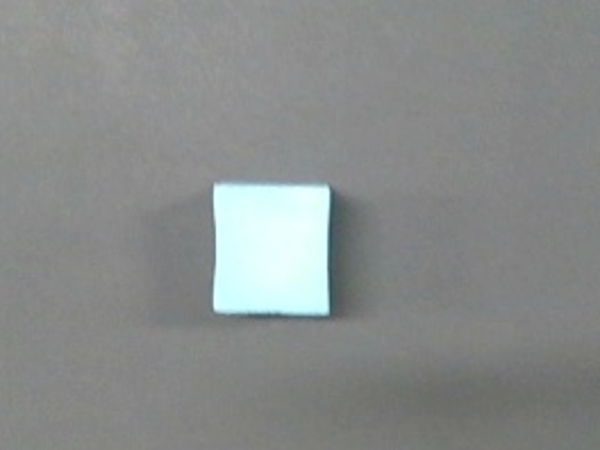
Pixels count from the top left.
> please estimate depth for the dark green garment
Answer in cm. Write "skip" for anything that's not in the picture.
skip
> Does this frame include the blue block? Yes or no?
Yes
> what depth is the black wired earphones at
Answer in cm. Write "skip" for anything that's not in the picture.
skip
